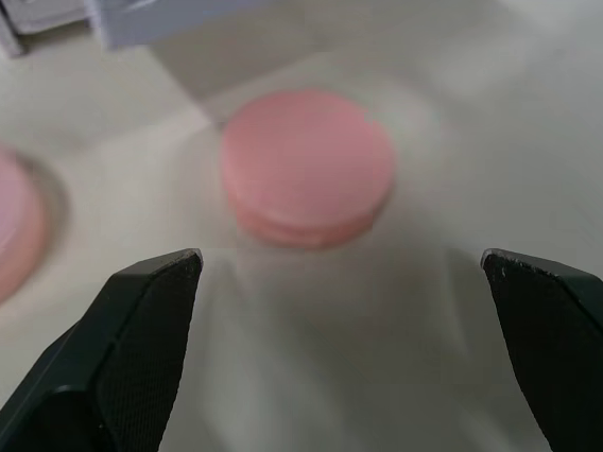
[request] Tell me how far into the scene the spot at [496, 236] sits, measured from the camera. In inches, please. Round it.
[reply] about 5 in
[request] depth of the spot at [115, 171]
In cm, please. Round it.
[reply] about 12 cm
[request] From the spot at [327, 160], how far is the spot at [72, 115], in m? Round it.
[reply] about 0.08 m
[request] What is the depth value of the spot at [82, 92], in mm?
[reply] about 139 mm
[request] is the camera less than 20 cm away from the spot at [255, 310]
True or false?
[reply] true
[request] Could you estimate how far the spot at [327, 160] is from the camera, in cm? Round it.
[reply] about 12 cm
